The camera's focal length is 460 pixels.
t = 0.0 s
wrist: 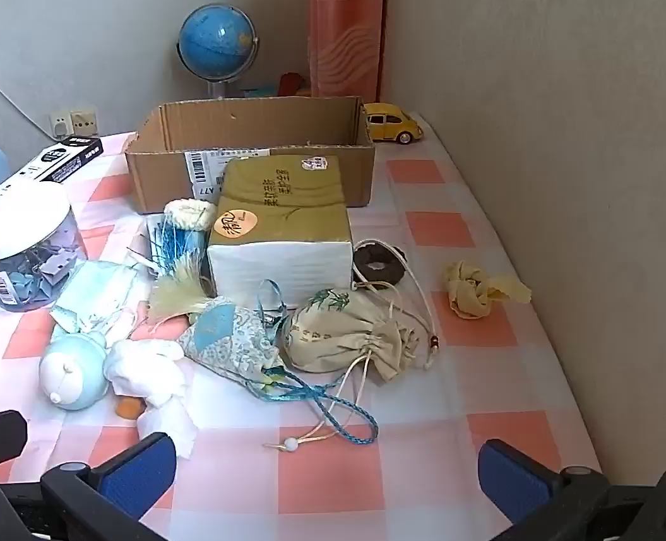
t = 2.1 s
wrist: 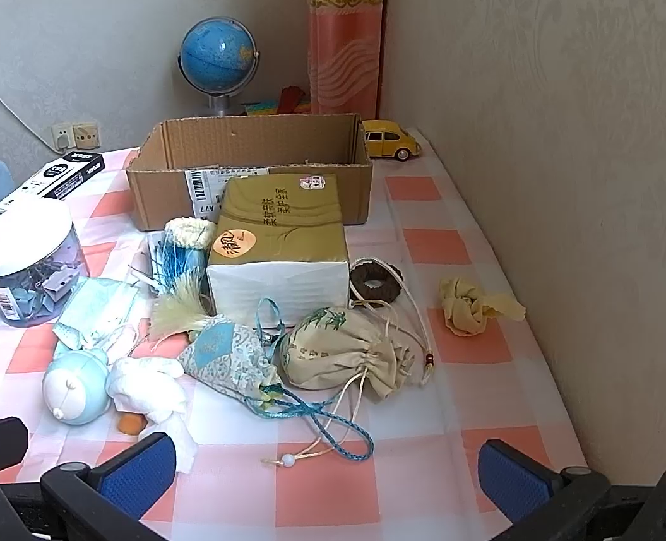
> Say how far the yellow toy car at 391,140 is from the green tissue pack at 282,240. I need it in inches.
11.8 inches
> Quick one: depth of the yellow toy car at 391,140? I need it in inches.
22.2 inches
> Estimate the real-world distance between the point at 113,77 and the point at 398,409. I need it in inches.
54.7 inches
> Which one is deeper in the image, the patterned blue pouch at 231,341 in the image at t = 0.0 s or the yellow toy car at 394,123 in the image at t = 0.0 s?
the yellow toy car
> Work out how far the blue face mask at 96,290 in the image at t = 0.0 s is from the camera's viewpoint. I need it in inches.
11.9 inches
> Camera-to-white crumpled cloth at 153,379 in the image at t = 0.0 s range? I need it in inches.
9.5 inches
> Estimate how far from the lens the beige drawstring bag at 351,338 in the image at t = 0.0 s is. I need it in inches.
10.9 inches
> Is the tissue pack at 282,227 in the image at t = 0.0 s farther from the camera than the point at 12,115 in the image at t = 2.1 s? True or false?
false
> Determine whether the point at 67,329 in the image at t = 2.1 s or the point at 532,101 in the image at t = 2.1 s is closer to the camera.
the point at 67,329 in the image at t = 2.1 s
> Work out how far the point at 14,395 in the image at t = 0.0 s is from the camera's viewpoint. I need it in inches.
10.4 inches
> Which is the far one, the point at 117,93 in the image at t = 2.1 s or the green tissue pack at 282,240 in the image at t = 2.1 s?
the point at 117,93 in the image at t = 2.1 s
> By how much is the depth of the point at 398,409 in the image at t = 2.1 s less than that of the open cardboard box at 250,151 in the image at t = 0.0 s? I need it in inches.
4.5 inches
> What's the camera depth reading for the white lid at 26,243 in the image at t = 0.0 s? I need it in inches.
11.9 inches
